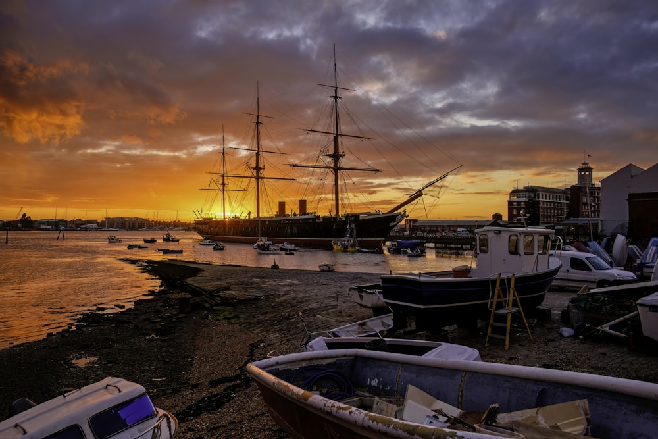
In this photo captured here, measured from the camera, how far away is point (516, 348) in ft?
32.4

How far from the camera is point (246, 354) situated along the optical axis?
11.3 m

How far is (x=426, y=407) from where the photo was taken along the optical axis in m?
5.11

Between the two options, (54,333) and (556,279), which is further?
(556,279)

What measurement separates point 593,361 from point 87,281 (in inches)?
1517

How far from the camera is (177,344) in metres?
13.2

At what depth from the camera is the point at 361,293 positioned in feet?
45.9

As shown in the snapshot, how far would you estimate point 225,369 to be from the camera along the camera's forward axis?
33.6ft

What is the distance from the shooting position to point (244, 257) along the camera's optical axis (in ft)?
208

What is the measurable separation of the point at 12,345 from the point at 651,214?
45217mm

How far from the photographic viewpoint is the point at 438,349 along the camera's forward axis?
23.8 feet

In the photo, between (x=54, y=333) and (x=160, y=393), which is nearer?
(x=160, y=393)

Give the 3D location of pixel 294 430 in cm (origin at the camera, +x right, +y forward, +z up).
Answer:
(-48, 511, -291)

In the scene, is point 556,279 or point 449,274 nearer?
point 449,274

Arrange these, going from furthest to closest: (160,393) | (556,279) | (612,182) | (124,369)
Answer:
(612,182), (556,279), (124,369), (160,393)

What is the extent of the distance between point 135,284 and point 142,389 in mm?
30336

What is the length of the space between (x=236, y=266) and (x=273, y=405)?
112ft

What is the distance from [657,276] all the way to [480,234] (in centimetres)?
691

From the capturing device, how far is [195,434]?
6.77 m

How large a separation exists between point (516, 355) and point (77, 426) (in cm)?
921

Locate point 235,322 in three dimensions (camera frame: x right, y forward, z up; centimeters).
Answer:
(-396, 1569, -434)

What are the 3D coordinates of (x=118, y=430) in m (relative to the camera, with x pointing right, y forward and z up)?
(-2.87, 5.07, -2.88)

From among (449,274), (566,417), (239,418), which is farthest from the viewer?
(449,274)
